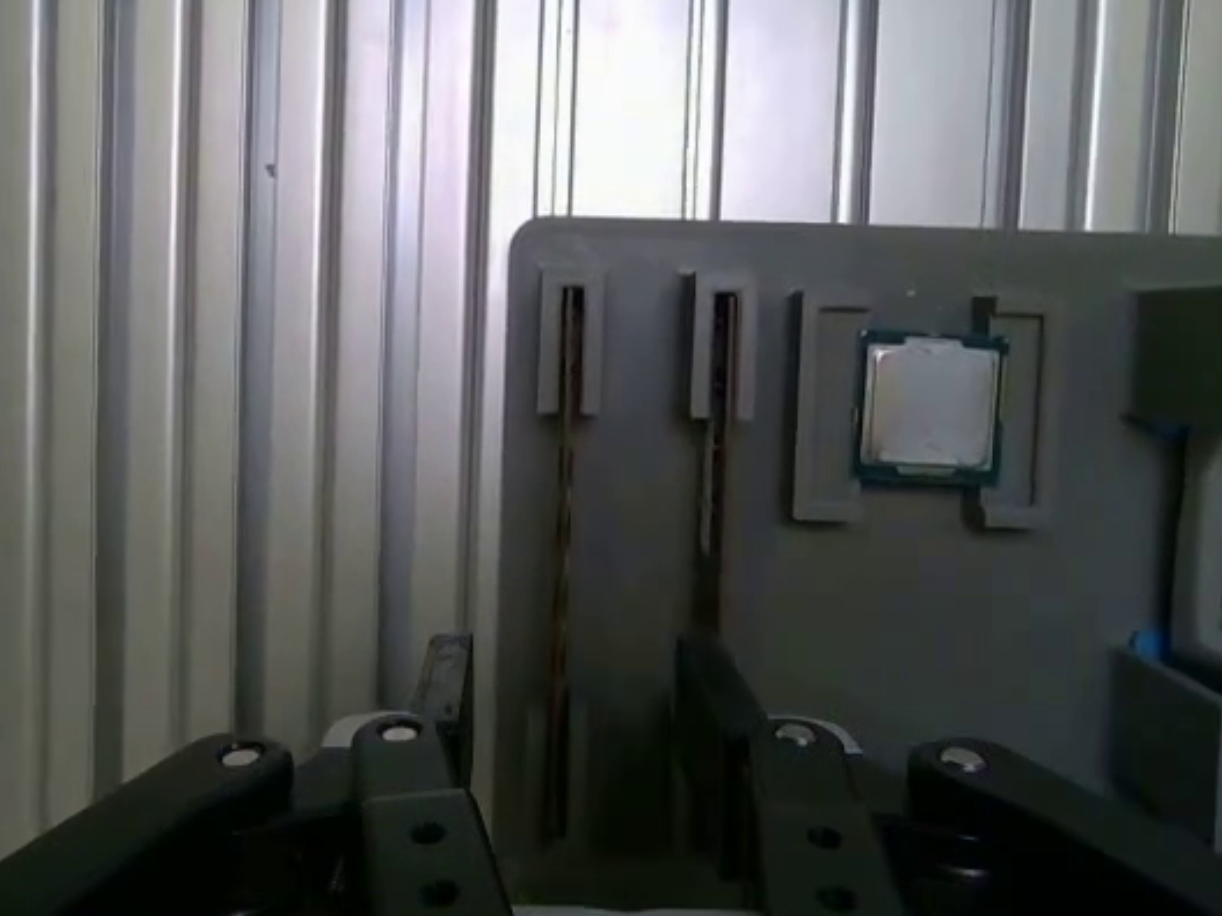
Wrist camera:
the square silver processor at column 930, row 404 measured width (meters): 0.032
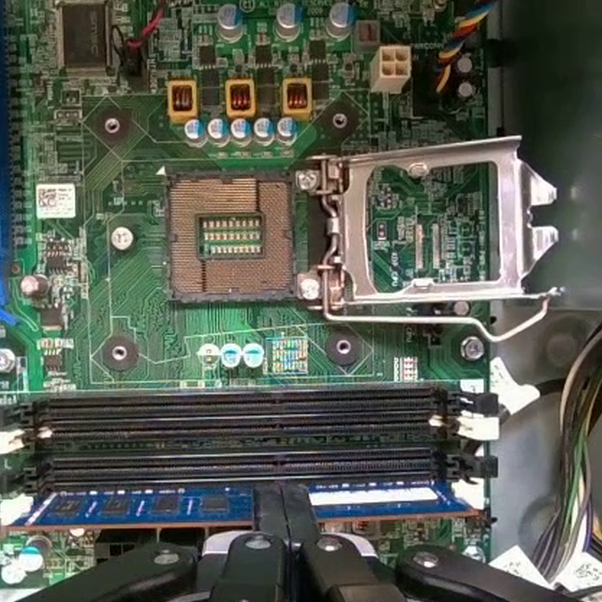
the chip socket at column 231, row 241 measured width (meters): 0.041
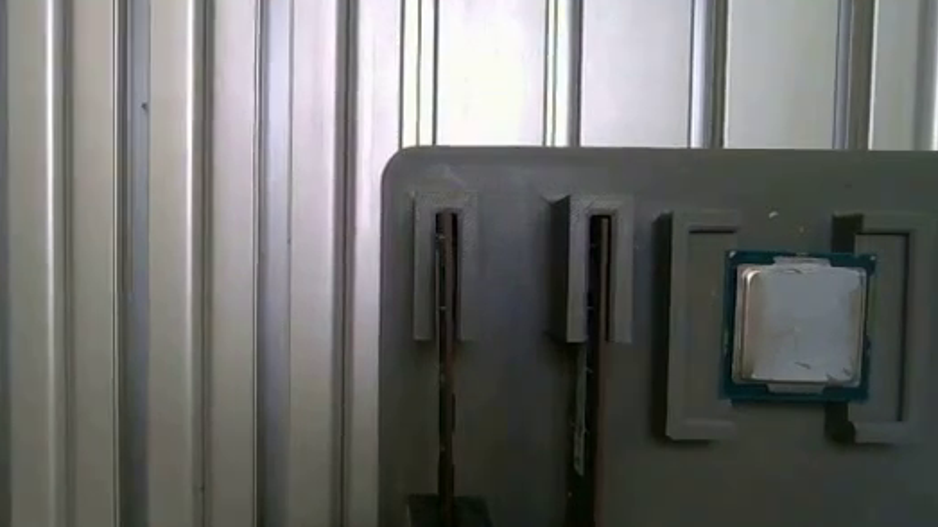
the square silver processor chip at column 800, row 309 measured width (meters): 0.032
